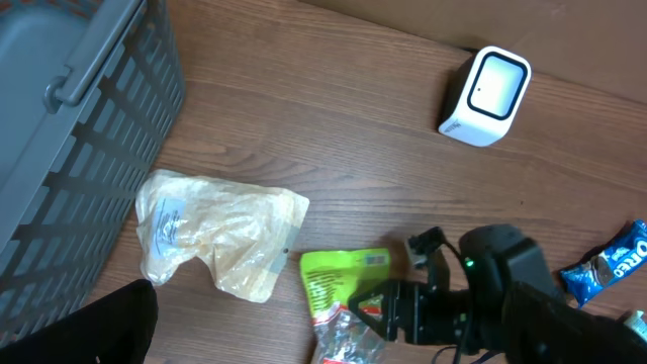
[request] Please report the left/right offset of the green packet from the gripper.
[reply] 0.8 inches to the right.
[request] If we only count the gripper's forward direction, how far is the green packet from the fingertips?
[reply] Roughly 10.8 inches.
